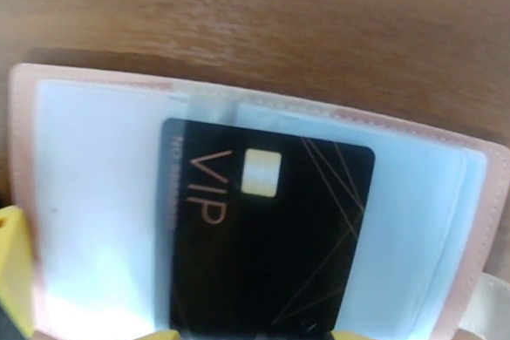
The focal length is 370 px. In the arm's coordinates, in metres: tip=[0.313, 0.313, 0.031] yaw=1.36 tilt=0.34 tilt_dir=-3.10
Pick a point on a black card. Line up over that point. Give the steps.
Black card: at (272, 256)
Going straight down, the gripper lands at: (276, 315)
Gap right in the image: about -0.001 m
Gap up in the image: about 0.019 m
Image right, in the arm's axes = (cos(yaw), sin(yaw)) = (cos(1.36), sin(1.36)) = (0.209, 0.978)
Image up, in the arm's axes = (-sin(yaw), cos(yaw)) = (-0.978, 0.209)
Move = gap right * image right + gap up * image up = -0.001 * (0.209, 0.978) + 0.019 * (-0.978, 0.209) = (-0.019, 0.003) m
New position = tip + move = (0.313, 0.313) + (-0.019, 0.003) = (0.294, 0.316) m
Distance to move = sqrt((-0.019)^2 + 0.003^2) = 0.019 m
Already lined up (within 0.02 m)? 0.019 < 0.02, so yes
